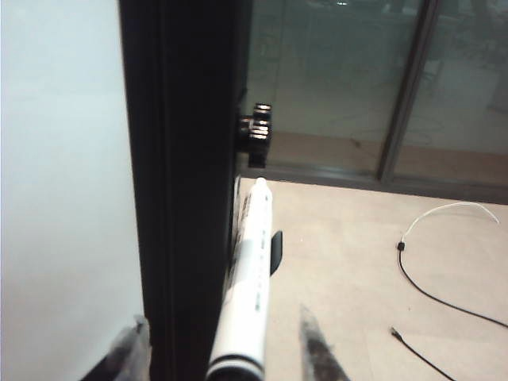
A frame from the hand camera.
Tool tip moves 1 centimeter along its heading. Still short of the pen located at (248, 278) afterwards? yes
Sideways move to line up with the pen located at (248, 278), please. right by 0.5 centimeters
